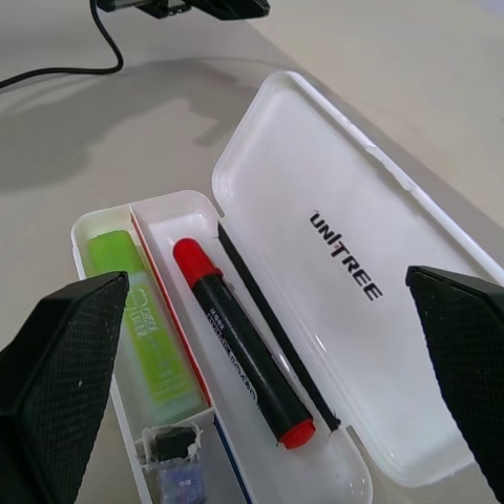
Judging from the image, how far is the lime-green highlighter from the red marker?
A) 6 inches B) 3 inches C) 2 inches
C) 2 inches
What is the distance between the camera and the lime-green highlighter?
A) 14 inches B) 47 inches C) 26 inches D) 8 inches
D) 8 inches
